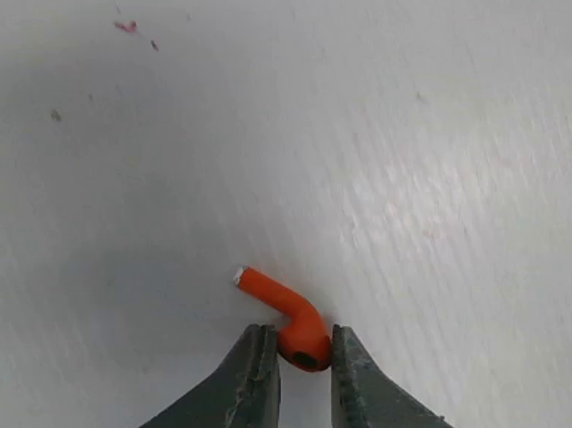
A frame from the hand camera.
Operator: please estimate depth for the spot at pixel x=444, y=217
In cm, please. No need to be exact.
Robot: 15 centimeters
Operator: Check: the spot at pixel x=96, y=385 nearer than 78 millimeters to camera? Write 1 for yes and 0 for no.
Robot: 0
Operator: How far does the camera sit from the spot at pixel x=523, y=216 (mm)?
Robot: 152 millimeters
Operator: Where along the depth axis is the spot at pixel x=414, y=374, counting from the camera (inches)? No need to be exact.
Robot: 6 inches
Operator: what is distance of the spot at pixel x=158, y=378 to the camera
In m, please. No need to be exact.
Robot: 0.15 meters
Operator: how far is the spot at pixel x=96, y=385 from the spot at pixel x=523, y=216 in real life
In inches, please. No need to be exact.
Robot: 5 inches
